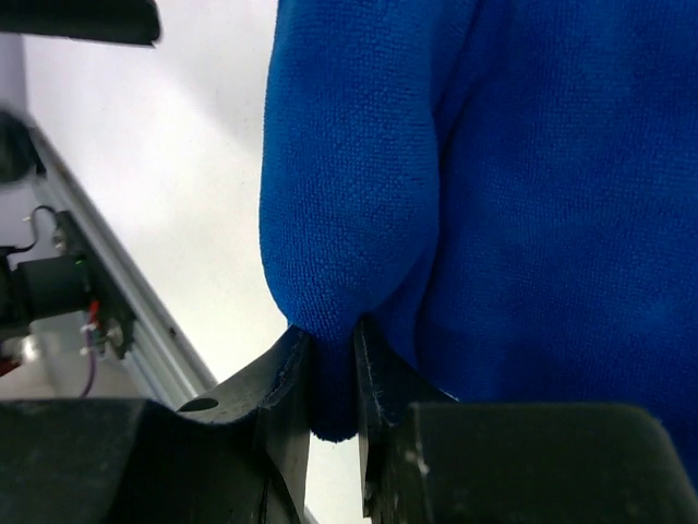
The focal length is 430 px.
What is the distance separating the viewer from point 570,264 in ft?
0.394

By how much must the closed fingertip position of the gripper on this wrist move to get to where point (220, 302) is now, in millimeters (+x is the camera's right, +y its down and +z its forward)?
(-83, 6, 143)

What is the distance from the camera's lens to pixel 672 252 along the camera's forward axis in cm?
10.7

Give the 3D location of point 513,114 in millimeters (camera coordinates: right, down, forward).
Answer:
(46, -43, 122)

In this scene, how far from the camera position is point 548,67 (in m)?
0.113

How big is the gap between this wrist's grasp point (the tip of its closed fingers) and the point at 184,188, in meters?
0.199

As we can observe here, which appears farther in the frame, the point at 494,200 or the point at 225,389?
the point at 494,200

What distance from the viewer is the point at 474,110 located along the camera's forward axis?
0.129 m

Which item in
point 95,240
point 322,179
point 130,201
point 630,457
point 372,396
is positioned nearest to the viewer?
point 630,457

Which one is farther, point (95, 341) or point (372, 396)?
point (95, 341)

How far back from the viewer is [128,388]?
0.470 meters

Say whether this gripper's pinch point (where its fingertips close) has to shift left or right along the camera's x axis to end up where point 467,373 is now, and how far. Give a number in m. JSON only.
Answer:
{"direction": "right", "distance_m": 0.045}

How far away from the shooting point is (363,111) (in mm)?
108

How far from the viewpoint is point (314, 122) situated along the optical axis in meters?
0.110

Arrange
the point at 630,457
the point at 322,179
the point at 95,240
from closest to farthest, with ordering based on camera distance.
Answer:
1. the point at 630,457
2. the point at 322,179
3. the point at 95,240

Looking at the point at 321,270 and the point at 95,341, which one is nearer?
the point at 321,270

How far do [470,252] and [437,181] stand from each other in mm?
29

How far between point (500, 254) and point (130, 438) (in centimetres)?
11.9

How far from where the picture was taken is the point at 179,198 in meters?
0.306

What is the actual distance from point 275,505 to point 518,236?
97 mm

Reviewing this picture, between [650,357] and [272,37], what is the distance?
201 millimetres

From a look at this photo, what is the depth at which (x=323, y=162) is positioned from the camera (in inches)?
4.39

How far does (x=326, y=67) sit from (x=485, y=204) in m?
0.062

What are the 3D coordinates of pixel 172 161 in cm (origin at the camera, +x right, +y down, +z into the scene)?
(-12.6, -7.4, 30.3)

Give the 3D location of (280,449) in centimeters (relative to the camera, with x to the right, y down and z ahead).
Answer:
(-1.1, 3.0, 6.9)

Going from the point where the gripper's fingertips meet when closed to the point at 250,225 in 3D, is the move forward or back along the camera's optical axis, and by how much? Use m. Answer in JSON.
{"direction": "forward", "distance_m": 0.101}
